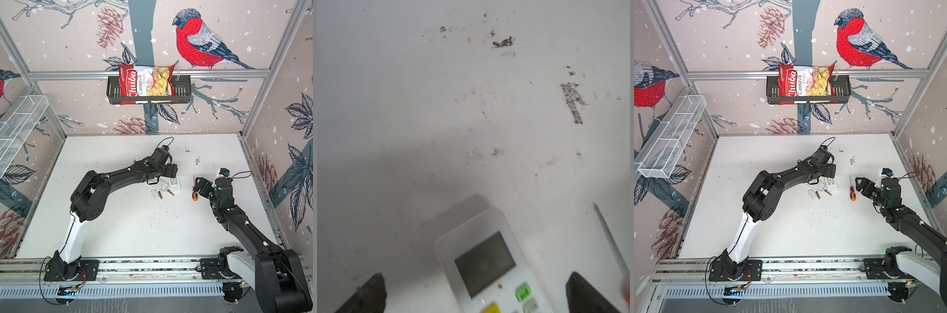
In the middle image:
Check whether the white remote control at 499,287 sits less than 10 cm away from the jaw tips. yes
